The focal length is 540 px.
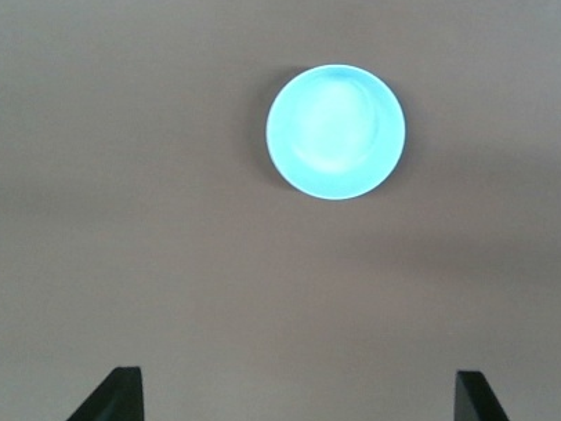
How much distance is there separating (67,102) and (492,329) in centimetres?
48.5

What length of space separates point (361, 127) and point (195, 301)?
0.246 m

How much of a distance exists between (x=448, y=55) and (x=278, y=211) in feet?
0.720

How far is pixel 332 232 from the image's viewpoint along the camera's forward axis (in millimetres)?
536

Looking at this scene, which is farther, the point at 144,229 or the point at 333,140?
the point at 144,229

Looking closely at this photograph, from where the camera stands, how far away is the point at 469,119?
492 millimetres

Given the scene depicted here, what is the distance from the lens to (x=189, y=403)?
60.9 cm

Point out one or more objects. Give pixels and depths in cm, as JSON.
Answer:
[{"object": "small bright circle", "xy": [336, 131], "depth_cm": 50.1}]

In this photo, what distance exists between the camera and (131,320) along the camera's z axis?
0.578 meters

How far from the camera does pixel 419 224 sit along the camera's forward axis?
0.529 m

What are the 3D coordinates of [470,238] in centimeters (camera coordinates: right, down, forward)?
(19.4, 2.8, 53.1)

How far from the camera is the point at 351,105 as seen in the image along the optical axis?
49.1 centimetres

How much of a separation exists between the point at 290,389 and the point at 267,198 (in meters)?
0.223

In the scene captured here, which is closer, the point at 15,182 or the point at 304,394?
the point at 15,182

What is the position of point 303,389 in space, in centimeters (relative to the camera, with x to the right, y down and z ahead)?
(2.7, 19.8, 59.8)

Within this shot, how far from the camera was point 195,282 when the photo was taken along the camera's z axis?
1.837 feet

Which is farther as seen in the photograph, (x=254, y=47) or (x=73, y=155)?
(x=73, y=155)

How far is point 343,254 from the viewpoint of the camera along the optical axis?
0.543m
